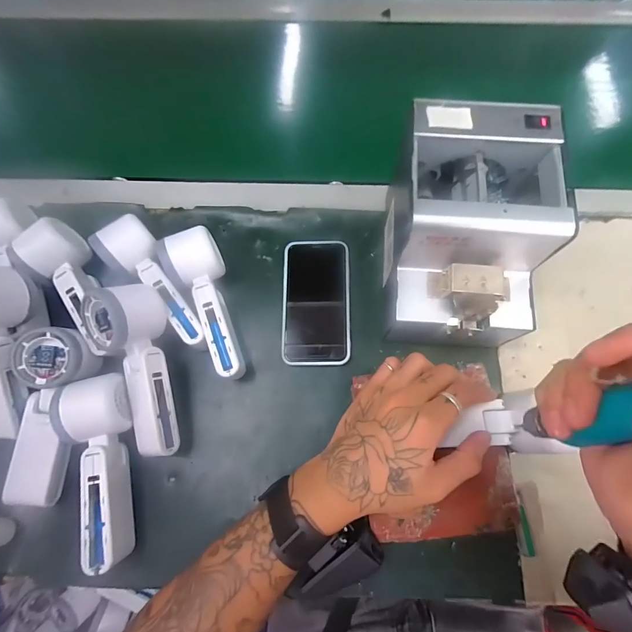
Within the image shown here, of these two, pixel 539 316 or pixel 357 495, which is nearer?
pixel 357 495

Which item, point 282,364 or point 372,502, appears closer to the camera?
point 372,502

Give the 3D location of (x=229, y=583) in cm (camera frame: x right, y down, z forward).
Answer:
(-6.5, 20.2, 25.7)

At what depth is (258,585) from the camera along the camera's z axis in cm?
25.6

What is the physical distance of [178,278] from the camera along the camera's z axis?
0.366 metres

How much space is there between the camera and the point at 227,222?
43.2 cm

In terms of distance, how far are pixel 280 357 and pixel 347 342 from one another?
7.5 cm

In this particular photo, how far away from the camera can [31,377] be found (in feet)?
1.088

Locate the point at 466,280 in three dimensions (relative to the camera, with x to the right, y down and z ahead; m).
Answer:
(0.127, -0.030, 0.288)

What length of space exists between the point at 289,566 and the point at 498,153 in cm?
37.5

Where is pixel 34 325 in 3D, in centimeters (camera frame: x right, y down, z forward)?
(-29.1, 1.0, 37.1)

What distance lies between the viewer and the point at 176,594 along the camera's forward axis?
0.268m

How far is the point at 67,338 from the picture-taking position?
1.109 feet

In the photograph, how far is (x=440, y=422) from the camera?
0.255m

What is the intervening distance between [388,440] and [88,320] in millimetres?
297

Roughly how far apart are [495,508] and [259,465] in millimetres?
223

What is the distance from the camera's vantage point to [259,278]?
411 millimetres

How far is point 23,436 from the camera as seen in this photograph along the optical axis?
336mm

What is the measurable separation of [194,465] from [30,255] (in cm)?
27.3

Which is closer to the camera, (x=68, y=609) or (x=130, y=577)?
(x=130, y=577)

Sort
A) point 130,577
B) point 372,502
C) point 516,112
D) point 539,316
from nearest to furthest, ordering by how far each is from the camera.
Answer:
point 372,502 < point 516,112 < point 130,577 < point 539,316

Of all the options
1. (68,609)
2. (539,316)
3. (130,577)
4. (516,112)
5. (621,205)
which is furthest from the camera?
(68,609)

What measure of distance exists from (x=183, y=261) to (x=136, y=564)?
292 millimetres
